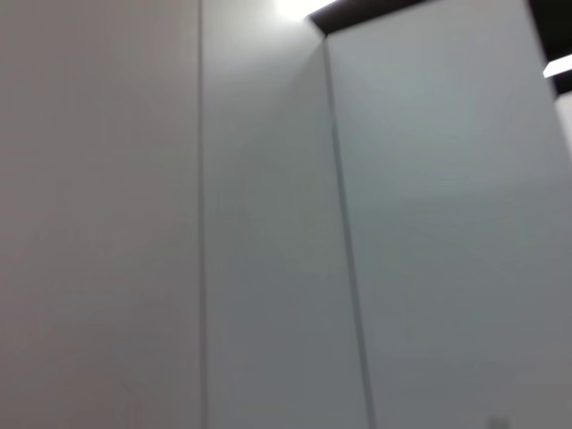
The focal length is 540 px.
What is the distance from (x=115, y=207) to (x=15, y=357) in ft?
0.572

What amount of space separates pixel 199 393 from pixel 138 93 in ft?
1.107

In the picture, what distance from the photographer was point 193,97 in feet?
2.298

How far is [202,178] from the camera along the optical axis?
2.234 feet

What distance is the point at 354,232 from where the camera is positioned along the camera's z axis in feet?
3.372

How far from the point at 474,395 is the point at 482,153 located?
400 mm

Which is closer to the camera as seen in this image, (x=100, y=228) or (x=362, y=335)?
(x=100, y=228)

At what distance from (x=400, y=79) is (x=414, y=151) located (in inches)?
6.24

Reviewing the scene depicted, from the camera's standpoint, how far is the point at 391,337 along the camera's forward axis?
3.077 feet

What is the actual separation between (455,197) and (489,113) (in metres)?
0.160

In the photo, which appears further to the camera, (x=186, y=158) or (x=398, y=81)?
(x=398, y=81)

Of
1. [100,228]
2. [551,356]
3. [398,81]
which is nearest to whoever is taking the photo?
[100,228]

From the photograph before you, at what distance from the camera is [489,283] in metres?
0.878

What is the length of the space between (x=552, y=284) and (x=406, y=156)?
33.4cm

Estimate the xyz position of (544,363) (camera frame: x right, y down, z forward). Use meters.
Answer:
(0.390, 0.216, 0.811)

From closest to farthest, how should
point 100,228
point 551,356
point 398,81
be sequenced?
point 100,228 → point 551,356 → point 398,81

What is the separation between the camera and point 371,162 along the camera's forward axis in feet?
3.446

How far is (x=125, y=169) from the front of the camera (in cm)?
56.8

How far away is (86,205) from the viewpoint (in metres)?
0.515

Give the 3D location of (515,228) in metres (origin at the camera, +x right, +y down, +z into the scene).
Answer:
(0.377, 0.018, 0.881)

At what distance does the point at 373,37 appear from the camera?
3.692 feet

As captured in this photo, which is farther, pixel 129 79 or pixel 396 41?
pixel 396 41

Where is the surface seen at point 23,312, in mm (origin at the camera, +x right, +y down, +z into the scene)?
(-204, 76, 437)
